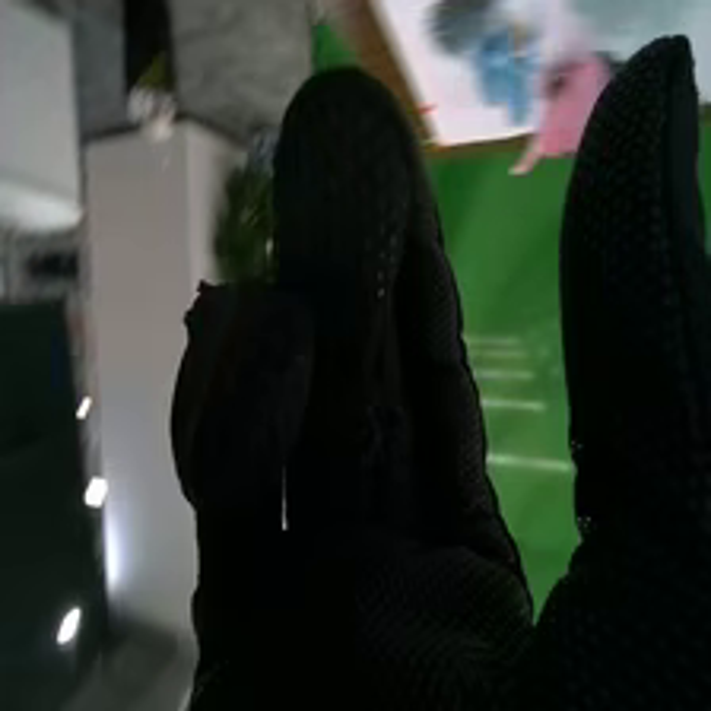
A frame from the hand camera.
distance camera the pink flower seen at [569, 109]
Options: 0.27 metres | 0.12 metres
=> 0.27 metres
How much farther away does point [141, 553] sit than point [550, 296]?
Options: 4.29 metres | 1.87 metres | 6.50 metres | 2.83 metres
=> 1.87 metres
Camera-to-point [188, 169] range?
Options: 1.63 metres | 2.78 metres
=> 2.78 metres
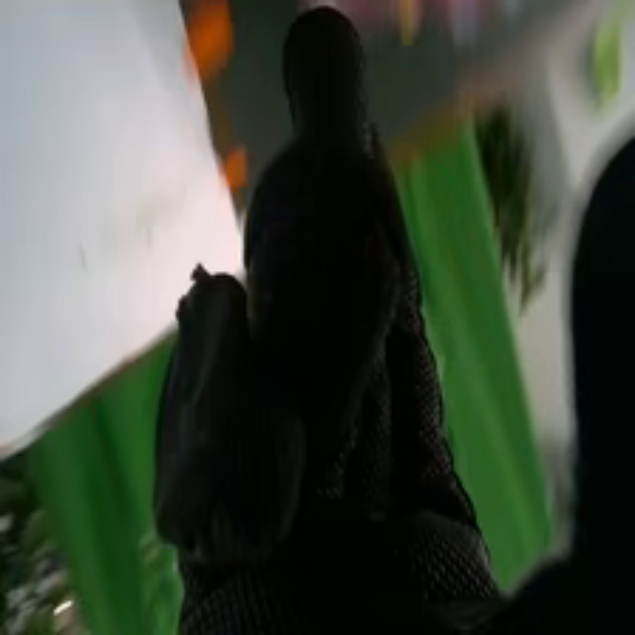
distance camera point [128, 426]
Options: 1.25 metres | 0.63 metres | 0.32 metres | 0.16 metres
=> 1.25 metres
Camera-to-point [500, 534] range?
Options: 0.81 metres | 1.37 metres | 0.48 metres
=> 1.37 metres
